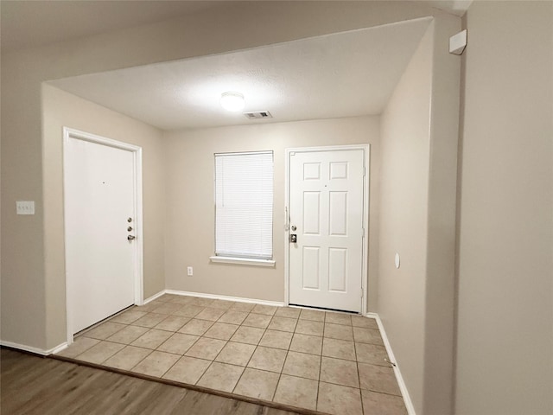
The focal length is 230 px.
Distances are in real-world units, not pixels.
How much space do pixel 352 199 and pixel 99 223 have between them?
2.89 meters

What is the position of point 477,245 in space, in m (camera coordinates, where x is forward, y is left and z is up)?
(1.06, -0.95, -0.18)

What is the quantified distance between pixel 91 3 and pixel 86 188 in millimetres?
1650

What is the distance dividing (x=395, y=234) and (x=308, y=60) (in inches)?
60.6

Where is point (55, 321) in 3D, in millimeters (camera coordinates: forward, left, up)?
(2020, 1979, -1019)

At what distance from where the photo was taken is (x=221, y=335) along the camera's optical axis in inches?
90.7

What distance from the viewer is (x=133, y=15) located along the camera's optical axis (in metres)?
1.50

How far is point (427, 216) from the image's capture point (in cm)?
128

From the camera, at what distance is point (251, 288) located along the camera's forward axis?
3.05 metres

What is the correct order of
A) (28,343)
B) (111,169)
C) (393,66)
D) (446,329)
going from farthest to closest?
(111,169), (28,343), (393,66), (446,329)

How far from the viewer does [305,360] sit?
195 cm

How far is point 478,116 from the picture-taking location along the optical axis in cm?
107

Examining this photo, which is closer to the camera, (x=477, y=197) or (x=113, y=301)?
(x=477, y=197)

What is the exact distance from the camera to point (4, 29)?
65.0 inches

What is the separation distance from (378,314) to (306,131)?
234 centimetres

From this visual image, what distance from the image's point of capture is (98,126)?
2385mm

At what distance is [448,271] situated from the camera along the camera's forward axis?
1.26 meters

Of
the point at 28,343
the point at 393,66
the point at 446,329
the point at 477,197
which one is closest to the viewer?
the point at 477,197

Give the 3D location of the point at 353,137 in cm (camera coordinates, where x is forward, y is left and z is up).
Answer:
(269, -92, 83)

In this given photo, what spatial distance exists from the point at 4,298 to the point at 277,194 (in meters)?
2.83

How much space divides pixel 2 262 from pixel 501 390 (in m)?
3.60

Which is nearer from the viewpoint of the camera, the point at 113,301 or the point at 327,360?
the point at 327,360

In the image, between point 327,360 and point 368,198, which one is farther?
point 368,198
